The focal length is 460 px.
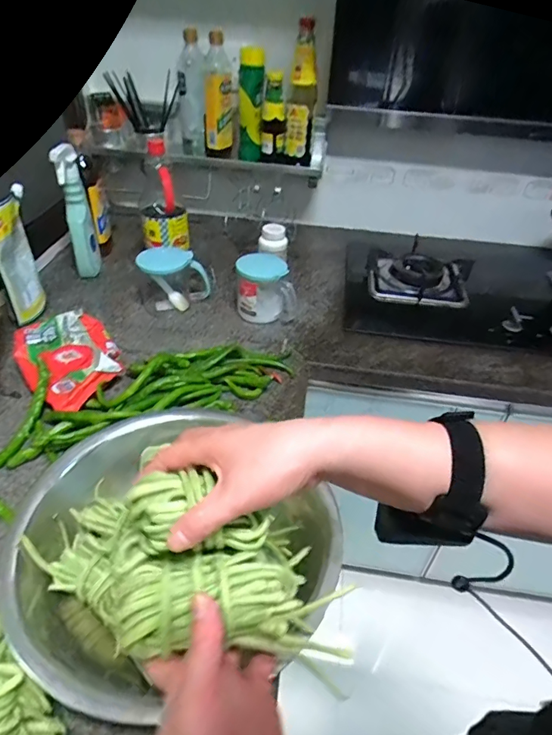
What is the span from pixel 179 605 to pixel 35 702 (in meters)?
0.189

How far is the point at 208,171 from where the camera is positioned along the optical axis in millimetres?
1087

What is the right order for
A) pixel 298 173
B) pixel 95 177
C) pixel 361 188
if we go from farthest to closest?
pixel 361 188 → pixel 298 173 → pixel 95 177

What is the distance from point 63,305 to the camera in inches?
35.32

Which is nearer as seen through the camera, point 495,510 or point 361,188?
point 495,510

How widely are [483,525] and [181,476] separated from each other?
21.2 cm

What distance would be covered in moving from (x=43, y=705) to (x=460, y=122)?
115.6 centimetres

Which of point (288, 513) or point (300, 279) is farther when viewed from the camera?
point (300, 279)

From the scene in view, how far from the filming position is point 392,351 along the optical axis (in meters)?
0.845

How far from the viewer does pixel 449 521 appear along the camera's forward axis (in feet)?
1.026

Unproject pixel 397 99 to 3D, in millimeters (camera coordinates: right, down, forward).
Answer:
(293, -648, 1115)

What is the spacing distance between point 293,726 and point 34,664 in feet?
2.865

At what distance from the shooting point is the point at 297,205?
3.708 ft

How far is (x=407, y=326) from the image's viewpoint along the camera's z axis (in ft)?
3.287

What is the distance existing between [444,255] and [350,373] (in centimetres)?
65.4

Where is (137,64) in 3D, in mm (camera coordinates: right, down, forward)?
(-315, -688, 1046)

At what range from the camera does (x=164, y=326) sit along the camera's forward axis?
86.3cm

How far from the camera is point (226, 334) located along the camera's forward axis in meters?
0.854

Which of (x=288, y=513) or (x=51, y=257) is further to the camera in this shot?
(x=51, y=257)

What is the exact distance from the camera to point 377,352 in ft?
2.760

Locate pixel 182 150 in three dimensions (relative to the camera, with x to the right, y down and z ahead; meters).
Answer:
(-0.219, -0.506, 1.074)

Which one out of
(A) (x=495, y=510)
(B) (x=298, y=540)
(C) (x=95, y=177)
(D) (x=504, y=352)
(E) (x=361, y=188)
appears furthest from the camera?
(E) (x=361, y=188)

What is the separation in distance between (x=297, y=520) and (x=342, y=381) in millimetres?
424
